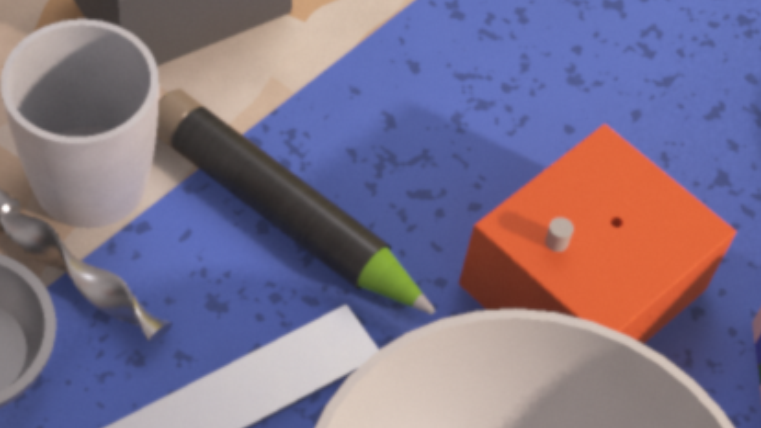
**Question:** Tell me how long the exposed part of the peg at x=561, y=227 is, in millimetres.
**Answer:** 8 mm

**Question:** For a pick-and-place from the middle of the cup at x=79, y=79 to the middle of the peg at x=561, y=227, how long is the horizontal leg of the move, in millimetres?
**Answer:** 155 mm

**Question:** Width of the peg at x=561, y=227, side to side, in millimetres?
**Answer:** 7 mm

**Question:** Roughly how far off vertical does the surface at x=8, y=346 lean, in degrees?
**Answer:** 90°

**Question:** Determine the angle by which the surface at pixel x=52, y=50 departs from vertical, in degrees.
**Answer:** 2°

